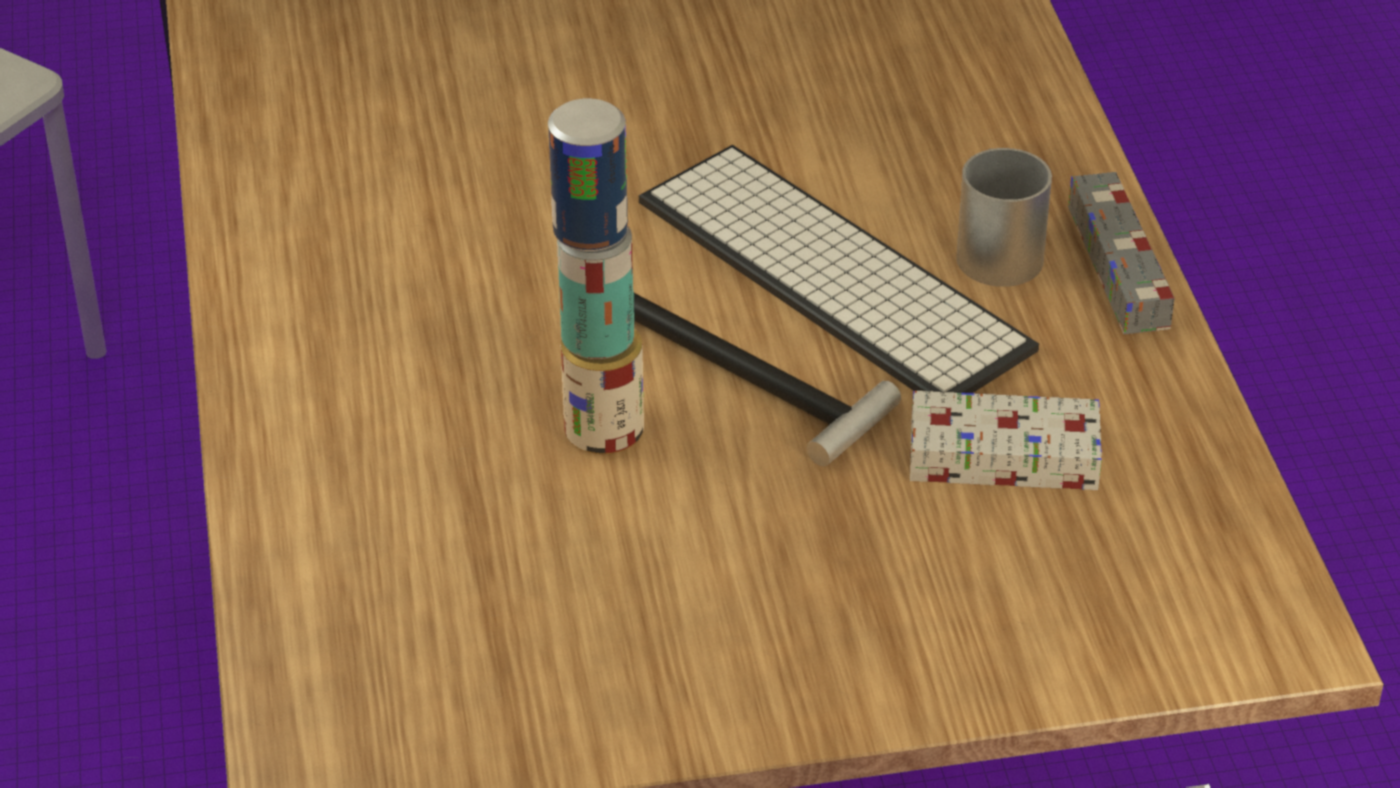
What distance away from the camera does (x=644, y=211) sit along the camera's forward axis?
9.748 feet

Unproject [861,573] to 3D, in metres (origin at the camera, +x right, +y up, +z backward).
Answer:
(0.143, -0.158, -2.577)

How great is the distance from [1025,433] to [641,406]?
352mm

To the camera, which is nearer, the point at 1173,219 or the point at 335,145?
the point at 335,145

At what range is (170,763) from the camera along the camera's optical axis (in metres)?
3.53

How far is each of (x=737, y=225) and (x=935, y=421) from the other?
0.37 metres

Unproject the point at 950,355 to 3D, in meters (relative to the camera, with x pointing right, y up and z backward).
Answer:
(0.238, 0.037, -2.774)

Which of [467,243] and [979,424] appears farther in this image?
[467,243]

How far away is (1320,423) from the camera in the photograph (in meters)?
3.99

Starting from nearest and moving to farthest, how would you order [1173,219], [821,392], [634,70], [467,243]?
1. [821,392]
2. [467,243]
3. [634,70]
4. [1173,219]

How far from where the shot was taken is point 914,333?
279.9 cm

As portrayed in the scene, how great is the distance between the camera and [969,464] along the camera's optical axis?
104.23 inches

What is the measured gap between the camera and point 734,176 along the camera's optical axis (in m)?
2.99

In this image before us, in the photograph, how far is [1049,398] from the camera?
8.835ft

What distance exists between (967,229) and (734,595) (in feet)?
1.67

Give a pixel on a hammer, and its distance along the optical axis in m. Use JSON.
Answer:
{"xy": [777, 382], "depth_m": 2.737}

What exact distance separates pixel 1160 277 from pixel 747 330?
1.322ft

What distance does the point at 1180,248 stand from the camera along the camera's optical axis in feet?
14.06
